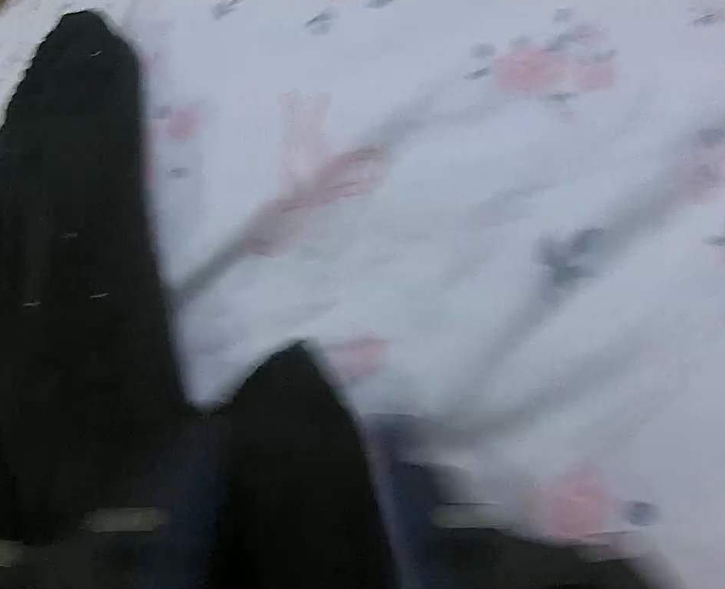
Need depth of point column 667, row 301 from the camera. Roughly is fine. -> Roughly 11 centimetres.
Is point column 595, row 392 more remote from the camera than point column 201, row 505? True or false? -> True
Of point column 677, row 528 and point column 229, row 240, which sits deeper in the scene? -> I'd go with point column 229, row 240.
